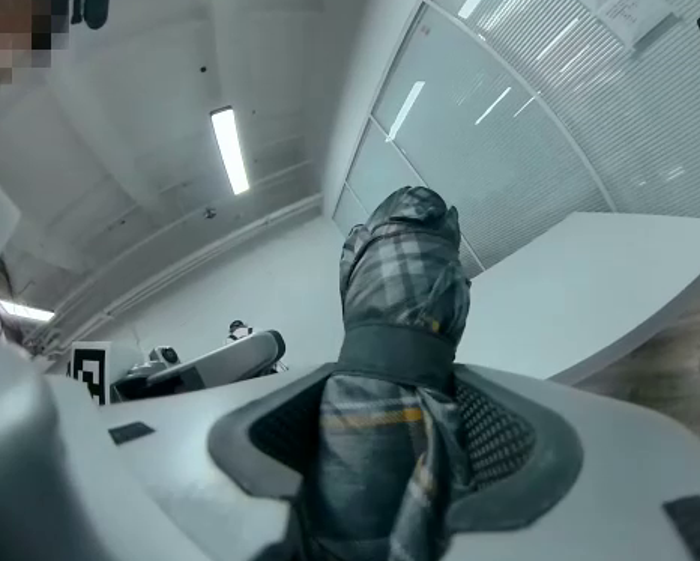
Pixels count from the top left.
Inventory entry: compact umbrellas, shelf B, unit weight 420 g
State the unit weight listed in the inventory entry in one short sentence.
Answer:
The listed unit weight is 420 g.
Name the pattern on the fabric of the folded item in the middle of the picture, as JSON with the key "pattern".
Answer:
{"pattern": "plaid"}
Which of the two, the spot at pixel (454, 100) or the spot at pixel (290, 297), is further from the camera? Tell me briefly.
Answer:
It would be the spot at pixel (290, 297).
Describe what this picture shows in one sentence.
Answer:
A folded plaid umbrella is held upright by a dark gripper in a white room with ceiling lights and a glass partition.
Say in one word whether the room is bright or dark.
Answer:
Bright
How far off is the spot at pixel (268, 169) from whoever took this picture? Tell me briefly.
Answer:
The depth is 3.28m.
